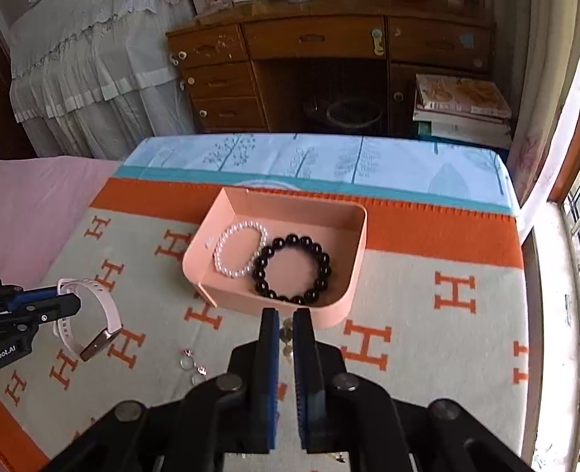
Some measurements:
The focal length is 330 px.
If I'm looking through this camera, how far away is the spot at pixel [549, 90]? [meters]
~0.42m.
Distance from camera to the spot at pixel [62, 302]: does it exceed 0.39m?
No.
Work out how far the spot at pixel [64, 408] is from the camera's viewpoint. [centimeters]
~28cm.
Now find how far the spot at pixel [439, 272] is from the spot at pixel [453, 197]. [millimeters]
~117mm.
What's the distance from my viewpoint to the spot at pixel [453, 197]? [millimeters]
~380mm.
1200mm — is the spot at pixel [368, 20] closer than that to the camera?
Yes.
